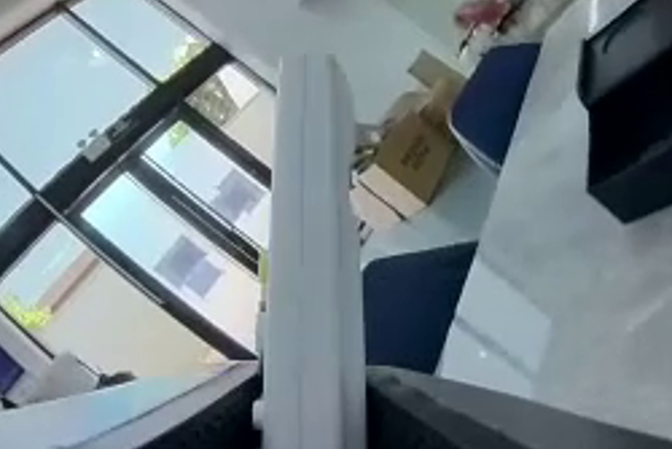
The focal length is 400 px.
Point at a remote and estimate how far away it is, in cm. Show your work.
Pixel: (315, 278)
Edge pixels: (260, 349), (365, 346)
Apparent size = √((365 - 260)² + (349 - 346)²) = 105 px
Physical size ≈ 2.4 cm
Distance = focal length × physical size / apparent size = 400 × 2.4 / 105 = 9.1 cm
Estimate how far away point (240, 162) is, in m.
3.918
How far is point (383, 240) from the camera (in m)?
3.622
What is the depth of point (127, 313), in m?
3.123
